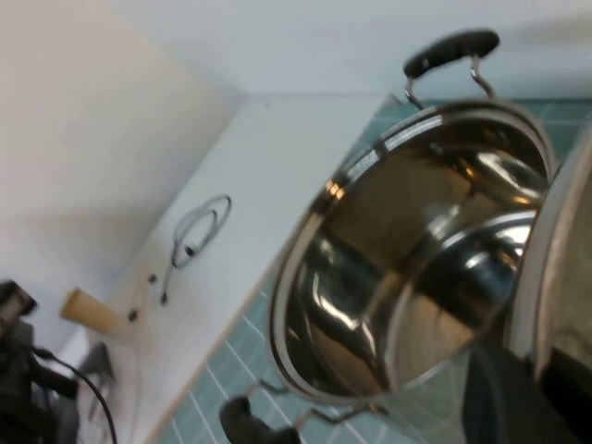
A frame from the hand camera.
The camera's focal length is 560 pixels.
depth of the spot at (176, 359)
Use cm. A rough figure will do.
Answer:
79
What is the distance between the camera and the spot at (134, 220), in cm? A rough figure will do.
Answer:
122
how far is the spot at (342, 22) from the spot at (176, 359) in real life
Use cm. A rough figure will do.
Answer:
49
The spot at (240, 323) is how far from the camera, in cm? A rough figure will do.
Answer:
71
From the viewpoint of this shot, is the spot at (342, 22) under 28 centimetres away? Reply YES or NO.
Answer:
NO
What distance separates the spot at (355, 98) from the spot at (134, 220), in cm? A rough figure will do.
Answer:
61
